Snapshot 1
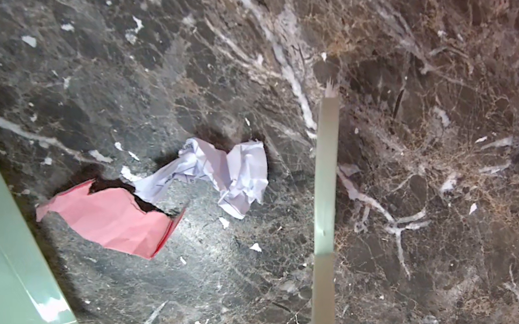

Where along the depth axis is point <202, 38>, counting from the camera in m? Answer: 0.195 meters
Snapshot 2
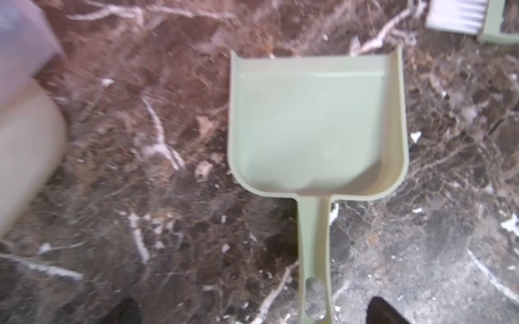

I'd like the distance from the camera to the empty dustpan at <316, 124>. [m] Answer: 0.203 meters
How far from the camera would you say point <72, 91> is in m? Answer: 0.231 meters
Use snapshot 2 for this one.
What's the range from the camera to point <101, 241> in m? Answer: 0.200 meters
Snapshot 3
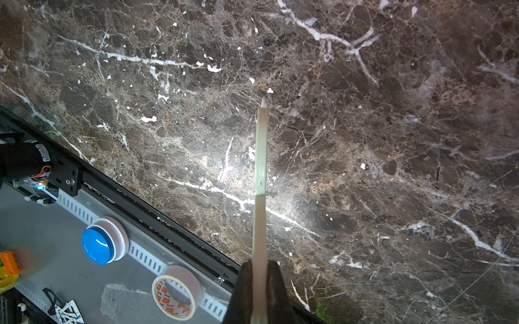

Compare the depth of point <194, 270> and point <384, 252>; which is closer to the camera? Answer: point <384, 252>
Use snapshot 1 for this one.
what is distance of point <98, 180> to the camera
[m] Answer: 0.221 meters
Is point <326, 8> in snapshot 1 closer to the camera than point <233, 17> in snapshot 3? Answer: yes
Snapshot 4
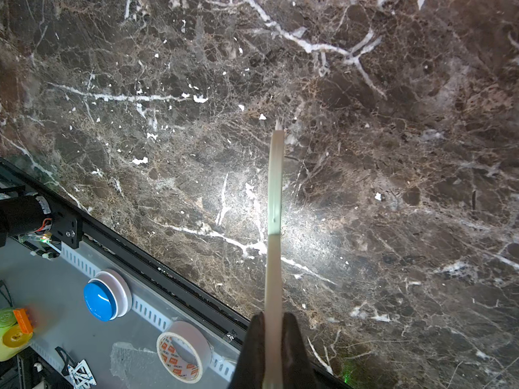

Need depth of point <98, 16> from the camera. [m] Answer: 0.315 meters
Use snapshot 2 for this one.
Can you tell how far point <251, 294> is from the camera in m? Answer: 0.182 meters
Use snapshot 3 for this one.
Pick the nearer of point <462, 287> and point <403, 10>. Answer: point <403, 10>
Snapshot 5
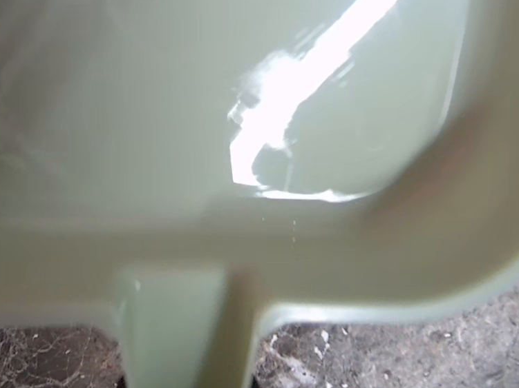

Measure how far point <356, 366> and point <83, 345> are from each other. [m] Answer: 0.137 meters
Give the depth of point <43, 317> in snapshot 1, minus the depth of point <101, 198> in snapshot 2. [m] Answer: 0.043 meters
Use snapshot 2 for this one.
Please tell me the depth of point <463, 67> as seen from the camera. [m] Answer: 0.201 meters
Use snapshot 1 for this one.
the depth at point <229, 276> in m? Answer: 0.240 meters
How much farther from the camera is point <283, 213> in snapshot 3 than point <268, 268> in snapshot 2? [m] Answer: 0.087 meters
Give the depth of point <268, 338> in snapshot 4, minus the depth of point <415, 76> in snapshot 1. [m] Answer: -0.117 meters
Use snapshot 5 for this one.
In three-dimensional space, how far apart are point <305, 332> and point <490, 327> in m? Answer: 0.077 meters
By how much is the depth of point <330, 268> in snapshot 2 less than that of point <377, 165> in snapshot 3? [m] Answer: 0.046 meters
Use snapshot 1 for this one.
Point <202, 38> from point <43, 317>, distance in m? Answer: 0.212 meters
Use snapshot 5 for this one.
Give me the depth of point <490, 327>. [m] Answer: 0.224 meters
